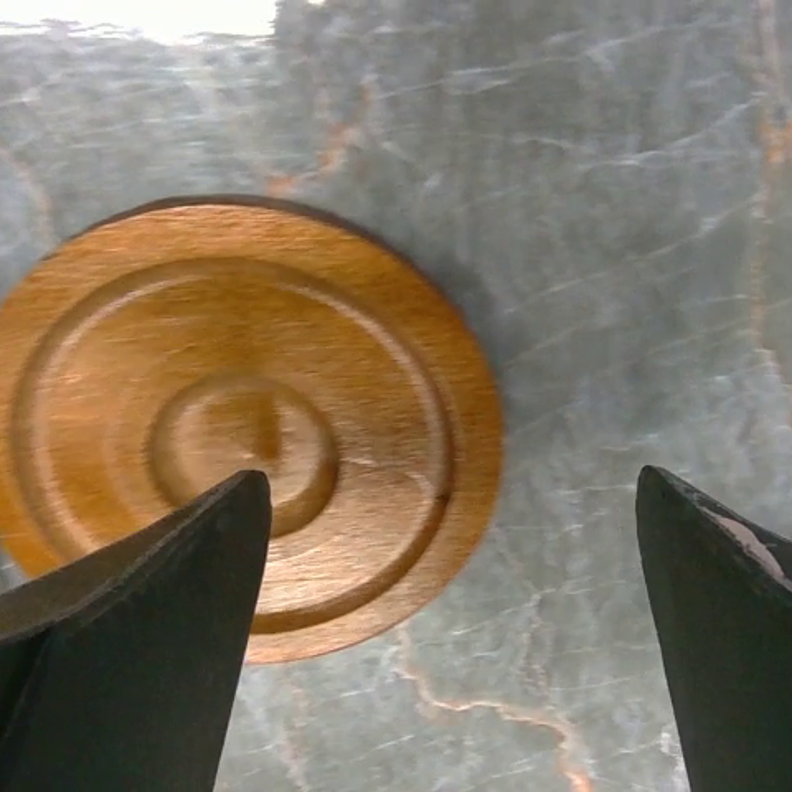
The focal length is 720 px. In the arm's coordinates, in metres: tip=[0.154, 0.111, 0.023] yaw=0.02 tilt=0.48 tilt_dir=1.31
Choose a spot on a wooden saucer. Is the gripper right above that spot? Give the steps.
Wooden saucer: at (221, 339)
Where the gripper would land: (444, 470)
Error right in the picture ≈ -0.043 m
Error up in the picture ≈ 0.033 m
Picture right, in the arm's axes = (cos(yaw), sin(yaw)) = (cos(0.02), sin(0.02)) = (1.000, 0.020)
Picture up, in the arm's axes = (-sin(yaw), cos(yaw)) = (-0.020, 1.000)
Move = error right · picture right + error up · picture up = -0.043 · (1.000, 0.020) + 0.033 · (-0.020, 1.000) = (-0.044, 0.032) m
Target = tip + move = (0.154, 0.111) + (-0.044, 0.032) = (0.110, 0.143) m
Distance to move = √((-0.044)² + 0.032²) = 0.054 m
Lined up (within 0.02 m)? 0.054 ≥ 0.02, so no
